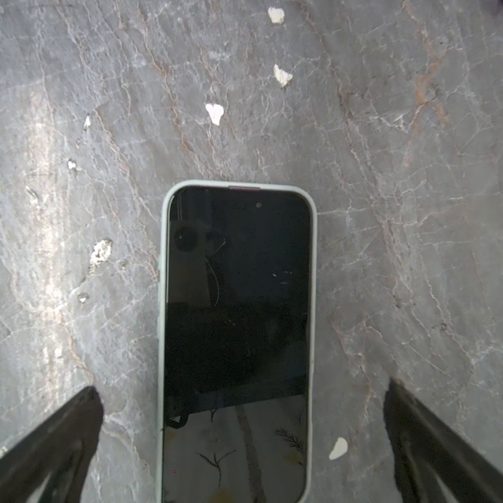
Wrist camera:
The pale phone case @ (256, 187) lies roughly 8.7 cm from the fingertips.
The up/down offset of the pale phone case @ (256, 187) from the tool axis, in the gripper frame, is 4.7 cm up.
